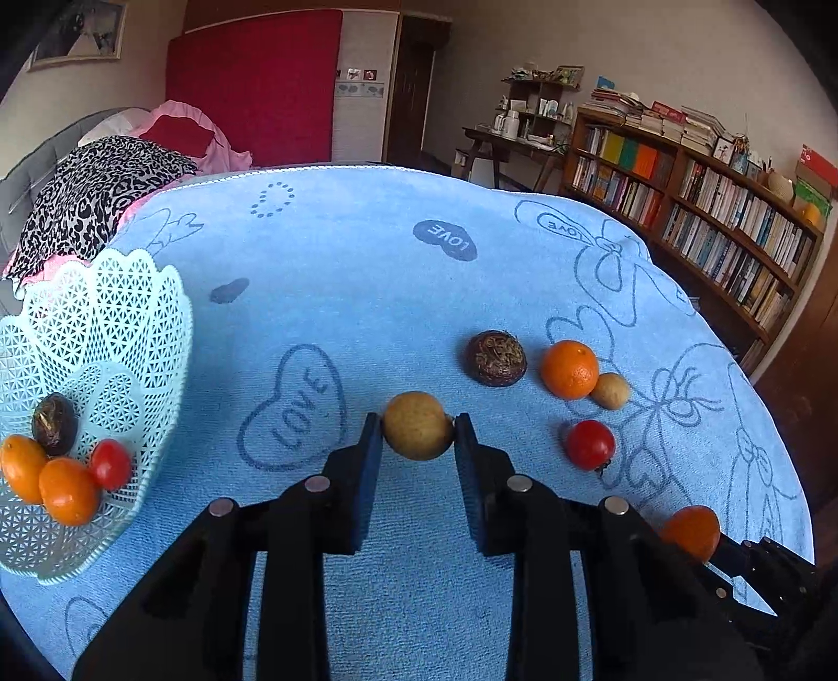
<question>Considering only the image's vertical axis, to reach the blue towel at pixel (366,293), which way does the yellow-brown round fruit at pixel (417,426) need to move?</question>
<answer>Up</answer>
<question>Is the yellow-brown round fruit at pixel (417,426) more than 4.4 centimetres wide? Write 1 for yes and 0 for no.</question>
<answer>0</answer>
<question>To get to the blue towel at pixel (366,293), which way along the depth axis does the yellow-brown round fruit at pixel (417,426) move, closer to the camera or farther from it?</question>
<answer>Farther</answer>
